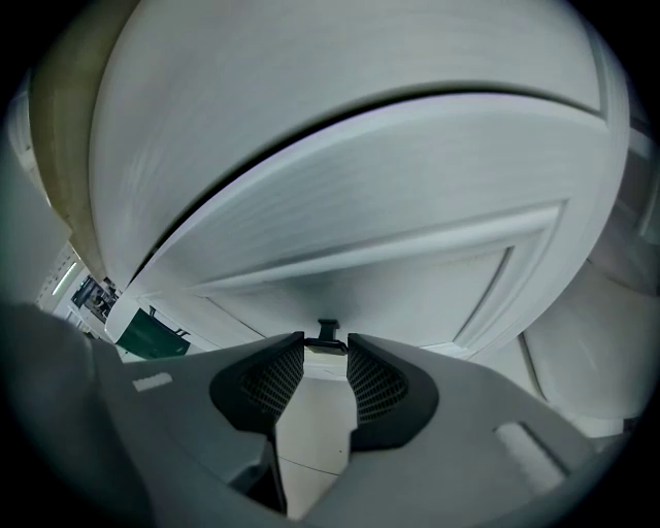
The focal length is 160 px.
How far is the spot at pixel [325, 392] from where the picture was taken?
45.1 cm

